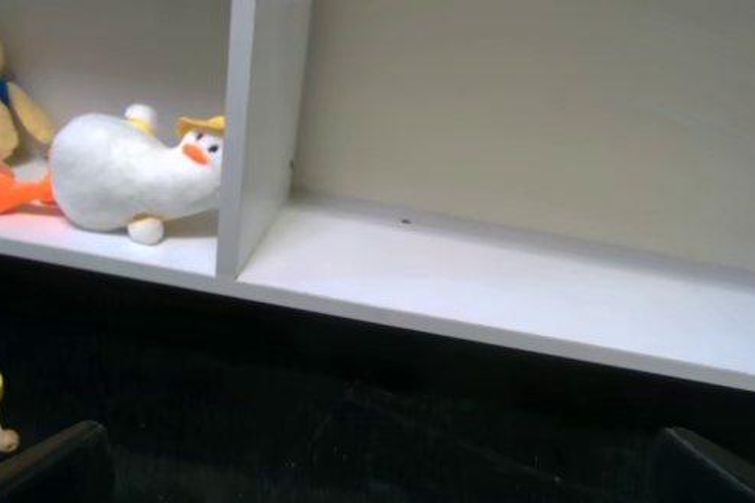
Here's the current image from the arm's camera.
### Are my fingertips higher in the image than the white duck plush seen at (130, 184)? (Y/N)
N.

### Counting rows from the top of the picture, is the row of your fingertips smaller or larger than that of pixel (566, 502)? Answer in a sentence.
The row number is smaller for the fingertips.

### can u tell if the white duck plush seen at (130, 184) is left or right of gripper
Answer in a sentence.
Pretty sure it's left.

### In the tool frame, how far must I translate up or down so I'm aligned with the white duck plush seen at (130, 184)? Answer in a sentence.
Move 2.1 centimeters down.

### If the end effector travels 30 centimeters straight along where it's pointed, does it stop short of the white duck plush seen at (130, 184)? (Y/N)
N

